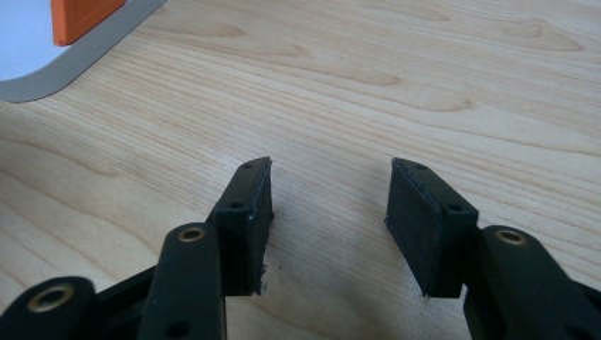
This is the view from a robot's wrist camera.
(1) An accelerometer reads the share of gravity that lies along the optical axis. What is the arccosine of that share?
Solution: 30°.
